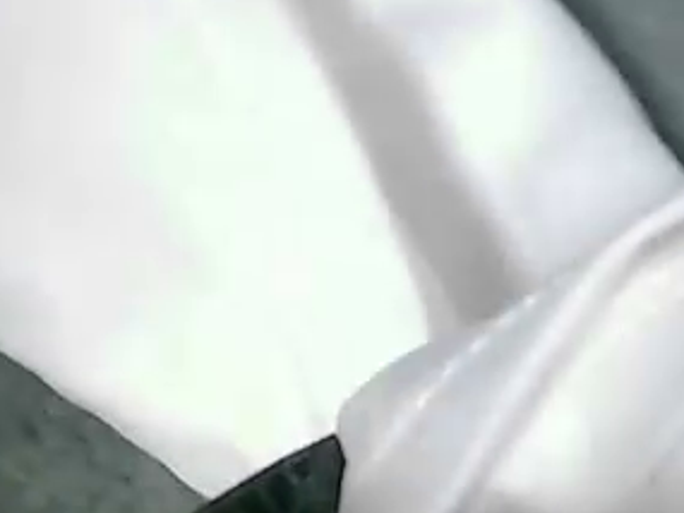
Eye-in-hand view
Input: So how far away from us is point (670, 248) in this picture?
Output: Around 0.126 metres.
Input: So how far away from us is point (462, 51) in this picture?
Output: Around 0.186 metres.
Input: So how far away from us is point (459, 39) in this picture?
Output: Around 0.186 metres.
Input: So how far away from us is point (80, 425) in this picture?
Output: Around 0.221 metres.
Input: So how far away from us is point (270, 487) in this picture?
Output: Around 0.122 metres.
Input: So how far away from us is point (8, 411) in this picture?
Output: Around 0.221 metres.
